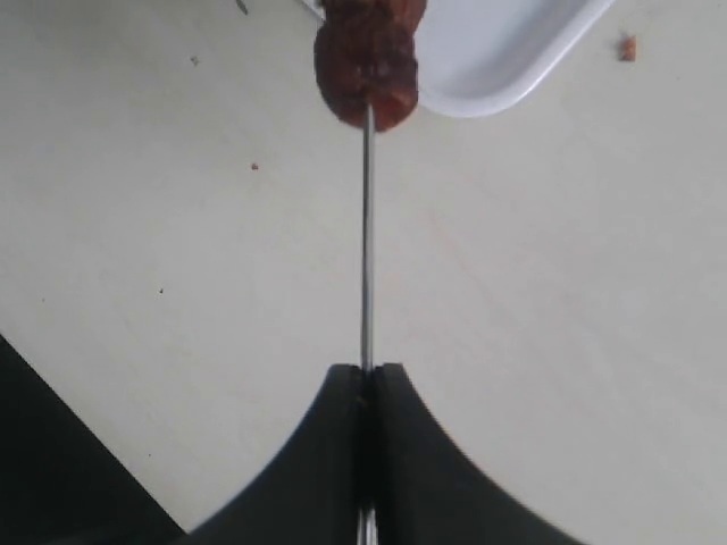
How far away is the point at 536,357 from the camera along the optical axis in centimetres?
21.5

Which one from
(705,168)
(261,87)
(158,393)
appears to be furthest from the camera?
(158,393)

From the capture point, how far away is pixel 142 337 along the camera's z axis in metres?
0.28

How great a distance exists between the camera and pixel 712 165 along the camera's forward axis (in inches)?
7.43

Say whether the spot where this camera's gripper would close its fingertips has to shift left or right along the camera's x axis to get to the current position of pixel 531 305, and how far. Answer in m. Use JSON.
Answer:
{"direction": "right", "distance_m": 0.063}

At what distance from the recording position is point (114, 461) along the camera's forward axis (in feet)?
0.96

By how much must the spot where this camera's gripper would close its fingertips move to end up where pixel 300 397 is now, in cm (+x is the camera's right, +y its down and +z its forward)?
(-2.9, 3.3, 13.1)

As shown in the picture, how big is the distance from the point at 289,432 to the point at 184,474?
6.4cm

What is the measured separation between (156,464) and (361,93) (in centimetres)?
24.3

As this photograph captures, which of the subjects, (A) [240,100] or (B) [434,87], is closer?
(B) [434,87]

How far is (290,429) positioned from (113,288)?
0.11 metres

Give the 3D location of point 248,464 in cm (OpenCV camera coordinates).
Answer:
(-5.3, 10.1, 26.4)

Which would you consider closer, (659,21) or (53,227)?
(659,21)

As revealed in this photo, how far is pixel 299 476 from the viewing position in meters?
0.07

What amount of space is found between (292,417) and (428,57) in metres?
0.16

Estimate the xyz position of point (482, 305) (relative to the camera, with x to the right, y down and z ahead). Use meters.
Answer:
(0.047, 0.022, 0.220)

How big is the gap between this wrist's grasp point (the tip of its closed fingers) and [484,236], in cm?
11.4

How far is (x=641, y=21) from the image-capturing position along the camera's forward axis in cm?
19.2

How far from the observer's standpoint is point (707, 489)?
0.20 m

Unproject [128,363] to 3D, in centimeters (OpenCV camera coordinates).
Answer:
(-11.6, 5.7, 28.2)

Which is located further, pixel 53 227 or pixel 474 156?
pixel 53 227

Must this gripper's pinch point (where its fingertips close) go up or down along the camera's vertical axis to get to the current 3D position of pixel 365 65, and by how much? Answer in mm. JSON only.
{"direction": "up", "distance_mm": 70}

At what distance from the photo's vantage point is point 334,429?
8.8 centimetres

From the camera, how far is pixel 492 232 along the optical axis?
215 millimetres

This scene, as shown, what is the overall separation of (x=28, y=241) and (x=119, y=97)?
0.310ft

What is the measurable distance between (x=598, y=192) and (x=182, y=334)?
19.3 cm

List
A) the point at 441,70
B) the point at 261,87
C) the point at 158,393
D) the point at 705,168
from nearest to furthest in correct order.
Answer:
the point at 705,168
the point at 441,70
the point at 261,87
the point at 158,393
